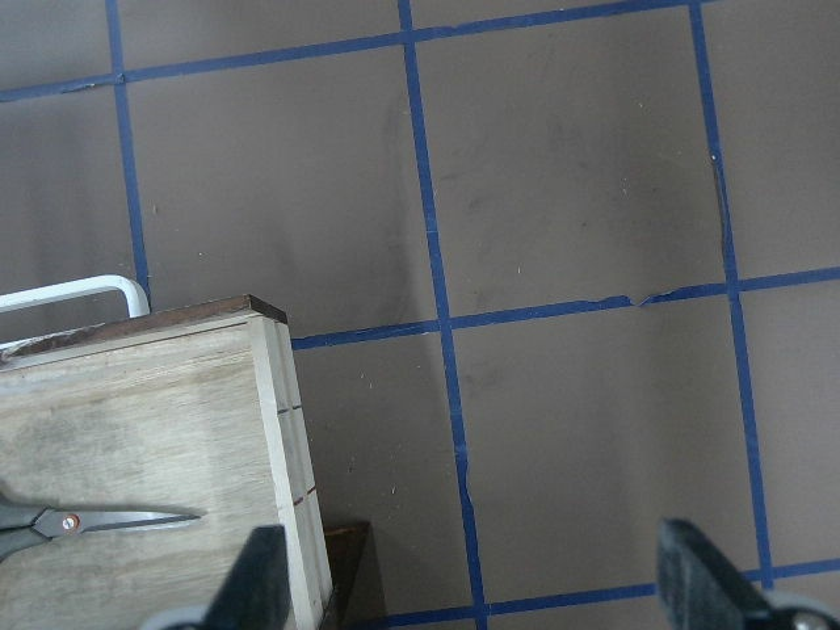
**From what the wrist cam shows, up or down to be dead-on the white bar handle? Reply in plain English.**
Up, in its own frame.

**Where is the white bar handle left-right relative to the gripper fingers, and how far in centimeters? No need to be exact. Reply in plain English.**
I'd say 28 centimeters left.

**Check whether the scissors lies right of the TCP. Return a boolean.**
false

